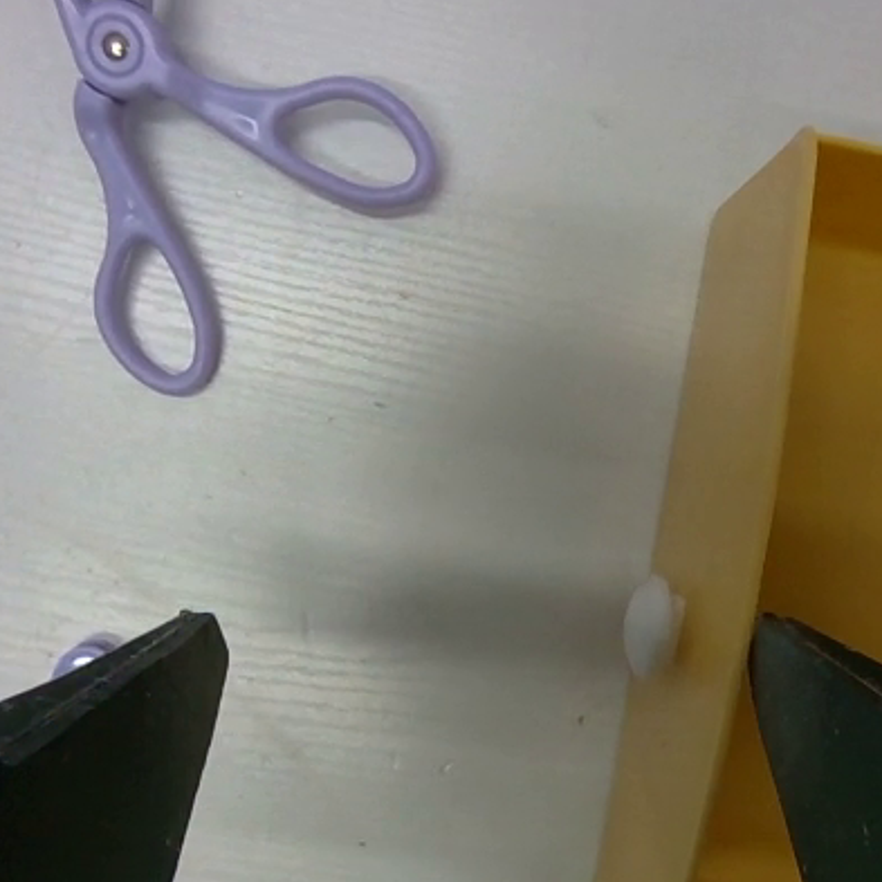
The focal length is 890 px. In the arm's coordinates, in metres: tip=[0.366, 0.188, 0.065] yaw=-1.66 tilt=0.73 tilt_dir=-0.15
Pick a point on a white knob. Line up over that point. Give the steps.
White knob: pixel (651, 622)
Spot straight below the gripper: (473, 565)
Offset right in the picture ≈ 0.035 m
Offset up in the picture ≈ -0.006 m
Picture right, in the arm's axes = (cos(yaw), sin(yaw)) = (cos(-1.66), sin(-1.66)) = (-0.089, -0.996)
Picture up, in the arm's axes = (-sin(yaw), cos(yaw)) = (0.996, -0.089)
Move = offset right × picture right + offset up × picture up = 0.035 × (-0.089, -0.996) + (-0.006) × (0.996, -0.089) = (-0.009, -0.034) m
Target = tip + move = (0.366, 0.188) + (-0.009, -0.034) = (0.357, 0.154) m
Distance to move = √((-0.009)² + (-0.034)²) = 0.035 m
Lined up already (within 0.02 m)? 0.035 ≥ 0.02, so no
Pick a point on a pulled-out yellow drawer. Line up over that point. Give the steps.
Pulled-out yellow drawer: pixel (703, 492)
Spot straight below the gripper: (473, 565)
Offset right in the picture ≈ 0.045 m
Offset up in the picture ≈ 0.020 m
Picture right, in the arm's axes = (cos(yaw), sin(yaw)) = (cos(-1.66), sin(-1.66)) = (-0.089, -0.996)
Picture up, in the arm's axes = (-sin(yaw), cos(yaw)) = (0.996, -0.089)
Move = offset right × picture right + offset up × picture up = 0.045 × (-0.089, -0.996) + 0.020 × (0.996, -0.089) = (0.016, -0.047) m
Target = tip + move = (0.366, 0.188) + (0.016, -0.047) = (0.382, 0.141) m
Distance to move = √(0.016² + (-0.047)²) = 0.050 m
Lined up already (within 0.02 m)? 0.050 ≥ 0.02, so no
